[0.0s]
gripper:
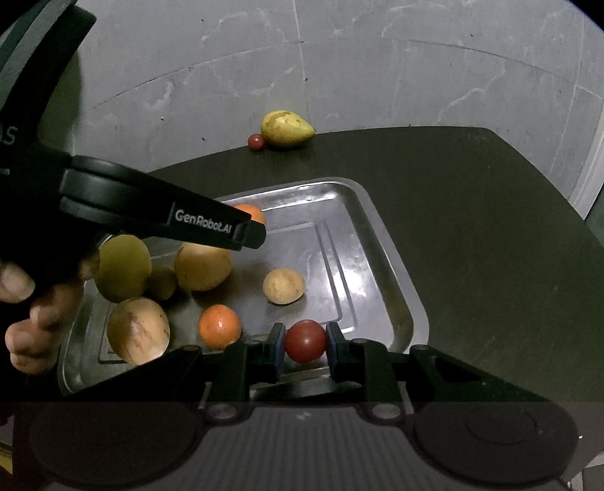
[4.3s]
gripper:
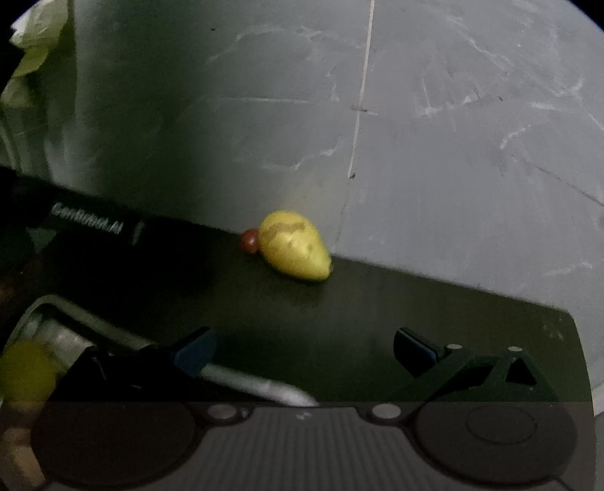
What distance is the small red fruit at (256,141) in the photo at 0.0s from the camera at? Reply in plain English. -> Depth: 34.7 centimetres.
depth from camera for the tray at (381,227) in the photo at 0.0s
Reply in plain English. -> 22.6 centimetres or so.
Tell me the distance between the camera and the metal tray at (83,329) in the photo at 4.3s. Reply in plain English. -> Roughly 17.7 centimetres.
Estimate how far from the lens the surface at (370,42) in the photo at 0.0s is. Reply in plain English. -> About 27.3 centimetres from the camera.
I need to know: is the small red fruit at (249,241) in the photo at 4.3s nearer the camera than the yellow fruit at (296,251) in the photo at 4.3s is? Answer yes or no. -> no
